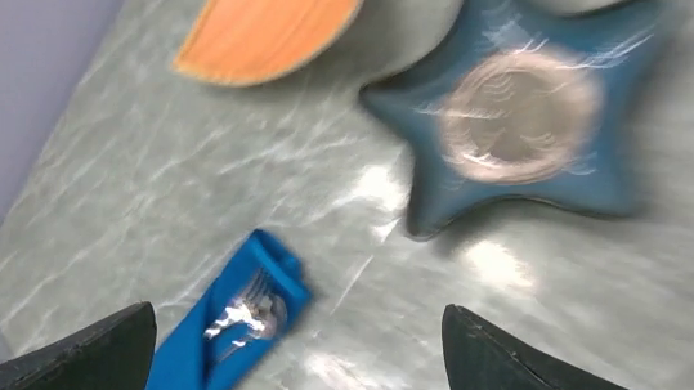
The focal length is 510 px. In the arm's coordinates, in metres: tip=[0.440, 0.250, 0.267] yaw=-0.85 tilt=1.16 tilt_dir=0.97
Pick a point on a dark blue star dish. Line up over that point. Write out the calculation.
Dark blue star dish: at (511, 110)
Spot straight below the gripper: (488, 347)
Offset right in the image ≈ 0.031 m
Offset up in the image ≈ 0.174 m
Image right, in the arm's axes = (cos(yaw), sin(yaw)) = (cos(-0.85), sin(-0.85)) = (0.660, -0.751)
Image up, in the arm's axes = (-sin(yaw), cos(yaw)) = (0.751, 0.660)
Move = offset right × image right + offset up × image up = 0.031 × (0.660, -0.751) + 0.174 × (0.751, 0.660) = (0.151, 0.092) m
Target = tip + move = (0.440, 0.250) + (0.151, 0.092) = (0.591, 0.342) m
Distance to move = √(0.151² + 0.092²) = 0.177 m
Lined up to begin with (within 0.02 m)? 0.177 ≥ 0.02, so no
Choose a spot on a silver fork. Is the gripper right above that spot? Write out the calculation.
Silver fork: at (240, 312)
Spot straight below the gripper: (488, 347)
Offset right in the image ≈ -0.216 m
Offset up in the image ≈ 0.035 m
Image right, in the arm's axes = (cos(yaw), sin(yaw)) = (cos(-0.85), sin(-0.85)) = (0.660, -0.751)
Image up, in the arm's axes = (-sin(yaw), cos(yaw)) = (0.751, 0.660)
Move = offset right × image right + offset up × image up = -0.216 × (0.660, -0.751) + 0.035 × (0.751, 0.660) = (-0.116, 0.185) m
Target = tip + move = (0.440, 0.250) + (-0.116, 0.185) = (0.324, 0.435) m
Distance to move = √((-0.116)² + 0.185²) = 0.218 m
Lined up (within 0.02 m)? 0.218 ≥ 0.02, so no
